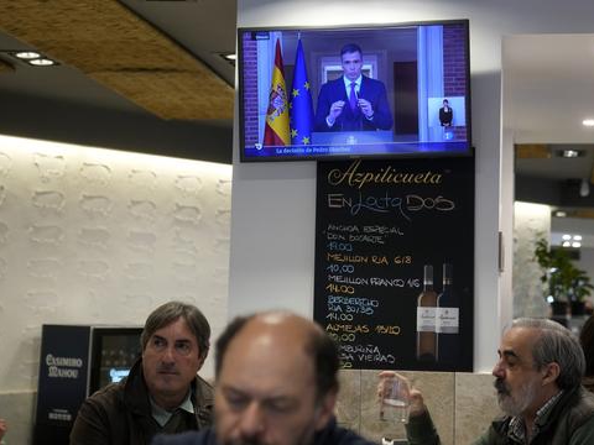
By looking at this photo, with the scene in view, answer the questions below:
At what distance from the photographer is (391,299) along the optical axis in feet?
16.9

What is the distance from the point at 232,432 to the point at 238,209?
374 cm

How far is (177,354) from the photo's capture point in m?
3.29

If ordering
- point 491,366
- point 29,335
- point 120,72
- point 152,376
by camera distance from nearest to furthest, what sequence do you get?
point 152,376 → point 491,366 → point 120,72 → point 29,335

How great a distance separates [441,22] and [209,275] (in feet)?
17.4

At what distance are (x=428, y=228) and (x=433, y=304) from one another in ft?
1.14

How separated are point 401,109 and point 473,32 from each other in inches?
20.1

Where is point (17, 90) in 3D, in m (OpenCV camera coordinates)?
(-2.17, -1.03, 8.89)

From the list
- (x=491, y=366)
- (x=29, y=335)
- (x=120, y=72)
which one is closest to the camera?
(x=491, y=366)

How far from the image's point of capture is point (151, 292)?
9.66 m

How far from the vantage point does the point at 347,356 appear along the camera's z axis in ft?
17.0

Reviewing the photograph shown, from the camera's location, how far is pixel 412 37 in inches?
200

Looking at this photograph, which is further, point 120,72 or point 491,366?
point 120,72

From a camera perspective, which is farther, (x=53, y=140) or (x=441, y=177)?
(x=53, y=140)

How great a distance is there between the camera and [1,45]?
24.0 ft

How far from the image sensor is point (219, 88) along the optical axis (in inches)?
315

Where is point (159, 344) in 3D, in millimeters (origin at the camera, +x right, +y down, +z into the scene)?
(-401, 355, 3311)

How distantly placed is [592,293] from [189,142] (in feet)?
20.3

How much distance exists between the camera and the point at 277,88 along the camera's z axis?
17.1 feet

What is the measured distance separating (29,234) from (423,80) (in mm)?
4884

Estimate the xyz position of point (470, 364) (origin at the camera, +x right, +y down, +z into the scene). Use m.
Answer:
(0.77, 0.63, 5.03)

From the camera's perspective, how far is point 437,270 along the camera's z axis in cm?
510

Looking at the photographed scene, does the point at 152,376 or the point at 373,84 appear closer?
the point at 152,376
